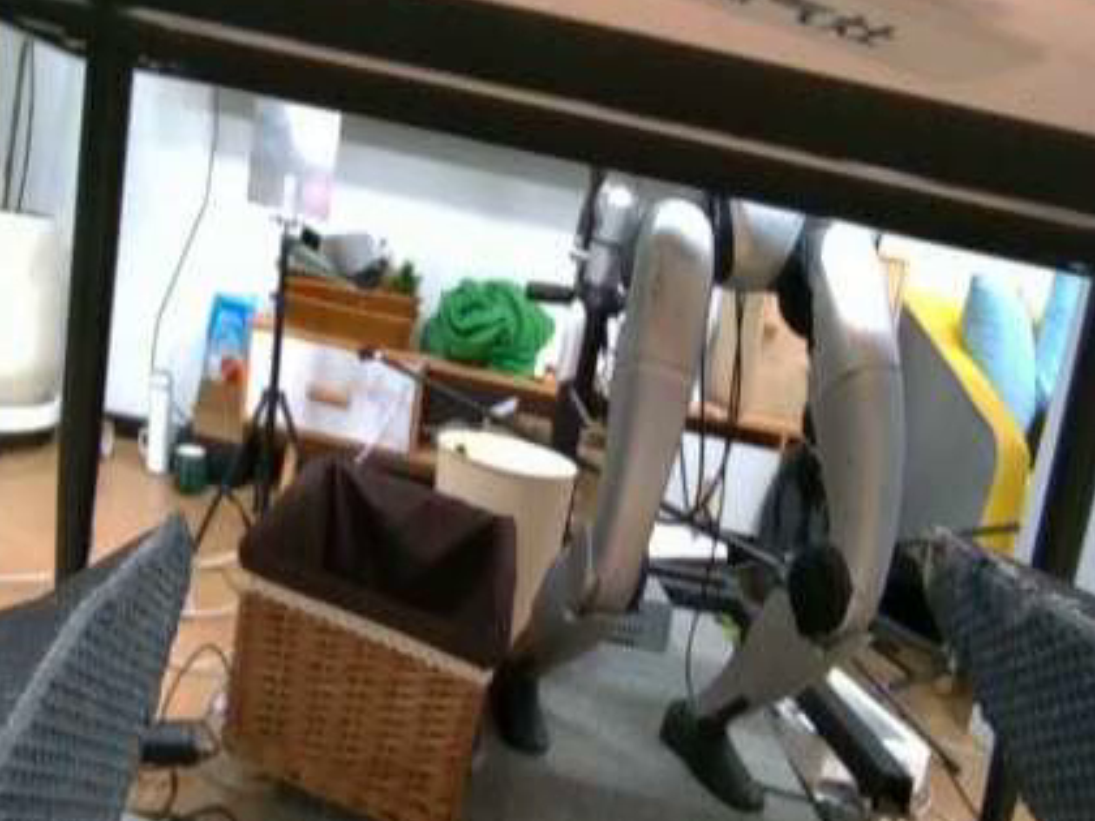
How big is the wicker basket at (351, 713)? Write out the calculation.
Real span: about 28.7 cm
Edges: (236, 666), (467, 761)
Span in the image = sqrt((467 - 236)^2 + (761 - 666)^2) = 250 px
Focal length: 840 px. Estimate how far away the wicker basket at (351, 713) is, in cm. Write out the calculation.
Distance from the camera = focal length * real span / span in the image = 840 * 28.7 / 250 = 96.4 cm
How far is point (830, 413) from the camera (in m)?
1.065
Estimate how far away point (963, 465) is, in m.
2.076
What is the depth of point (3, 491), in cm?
206.8
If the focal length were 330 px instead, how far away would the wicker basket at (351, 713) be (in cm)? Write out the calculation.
Distance from the camera = focal length * real span / span in the image = 330 * 28.7 / 250 = 37.9 cm
